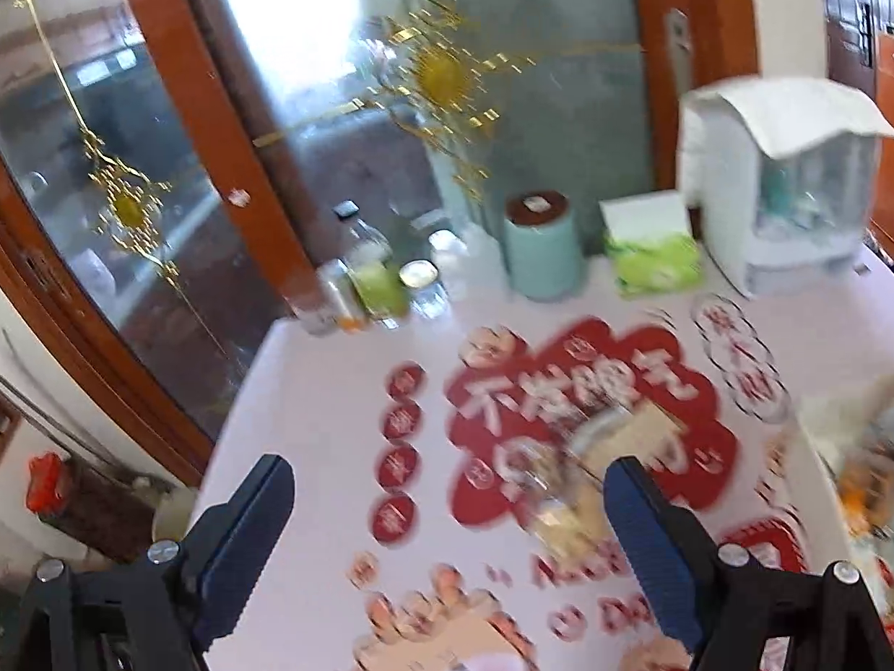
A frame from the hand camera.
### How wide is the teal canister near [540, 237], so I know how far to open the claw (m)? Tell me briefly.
The teal canister near [540, 237] has a width of 0.106 metres.

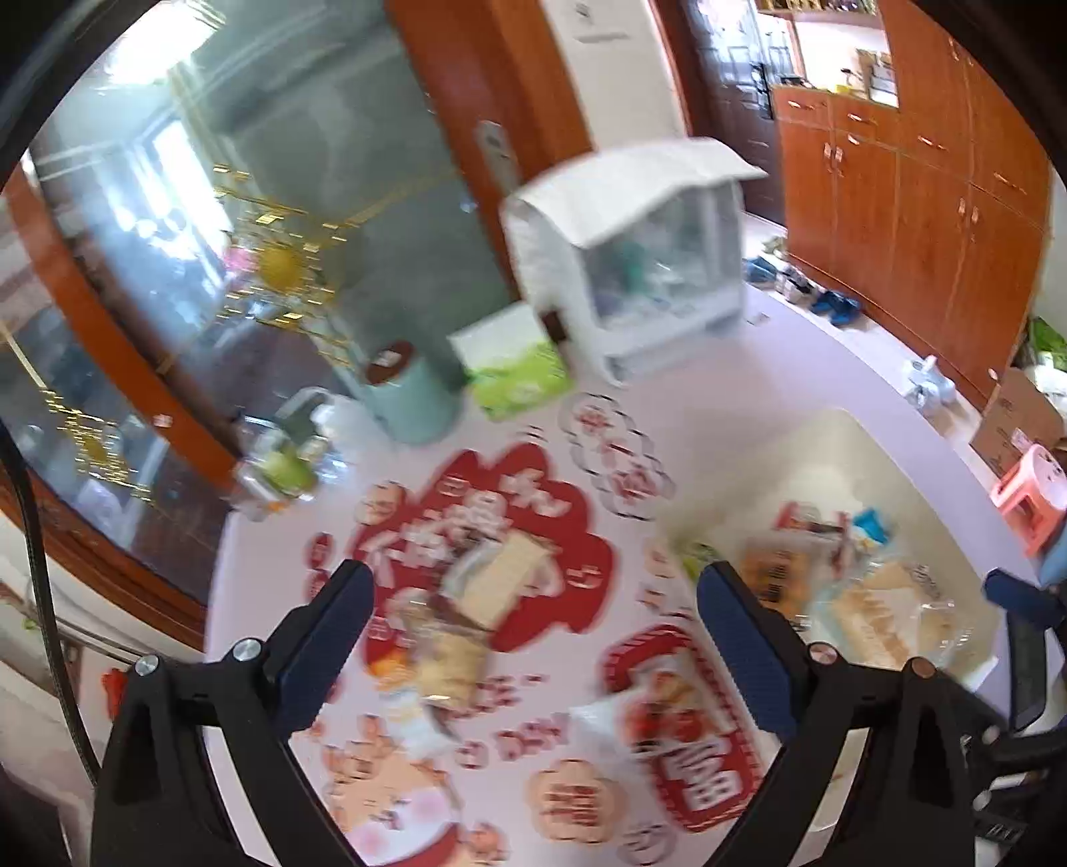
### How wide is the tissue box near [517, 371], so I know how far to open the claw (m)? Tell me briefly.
The tissue box near [517, 371] has a width of 0.127 metres.

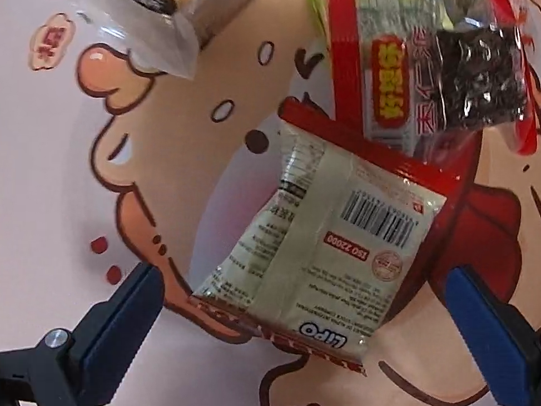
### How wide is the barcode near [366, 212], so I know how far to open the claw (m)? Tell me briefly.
The barcode near [366, 212] has a width of 0.012 metres.

